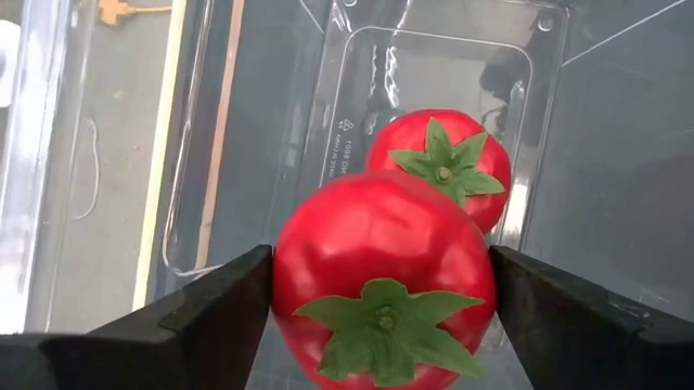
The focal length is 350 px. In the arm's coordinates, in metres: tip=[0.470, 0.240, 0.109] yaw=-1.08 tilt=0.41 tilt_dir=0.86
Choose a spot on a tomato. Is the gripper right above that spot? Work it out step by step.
Tomato: at (380, 238)
Going straight down, the gripper lands at: (382, 259)
Gap right in the image ≈ 0.001 m
Gap up in the image ≈ 0.008 m
Image right, in the arm's axes = (cos(yaw), sin(yaw)) = (cos(-1.08), sin(-1.08)) = (0.471, -0.882)
Image up, in the arm's axes = (-sin(yaw), cos(yaw)) = (0.882, 0.471)
Move = gap right × image right + gap up × image up = 0.001 × (0.471, -0.882) + 0.008 × (0.882, 0.471) = (0.008, 0.003) m
Goal = tip + move = (0.470, 0.240) + (0.008, 0.003) = (0.478, 0.243) m
Length of the move = √(0.008² + 0.003²) = 0.009 m
Lined up (within 0.02 m)? 0.009 < 0.02, so yes
